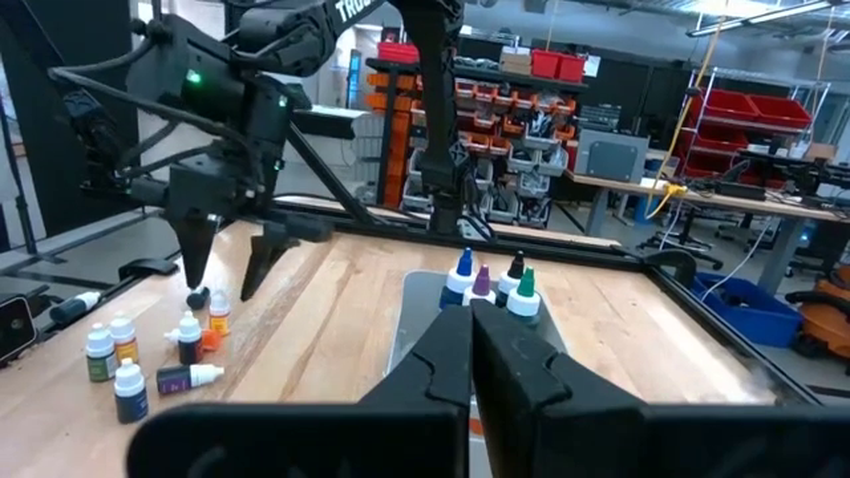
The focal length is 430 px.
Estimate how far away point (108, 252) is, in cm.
233.1
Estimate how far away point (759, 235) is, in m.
3.416
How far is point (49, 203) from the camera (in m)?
2.205
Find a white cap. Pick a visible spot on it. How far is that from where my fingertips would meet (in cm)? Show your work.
Where the fingertips would meet: pixel (468, 314), depth: about 10.9 cm
White cap: pixel (128, 373), depth: about 30.3 cm
Forward = object depth - fingertip depth = 30.3 - 10.9 = 19.4 cm
Right of the fingertips: about -22.3 cm
Down from the fingertips: about 7.5 cm
Distance = sqrt(forward^2 + right^2 + down^2) = sqrt(19.4^2 + (-22.3)^2 + 7.5^2) = 30.5 cm
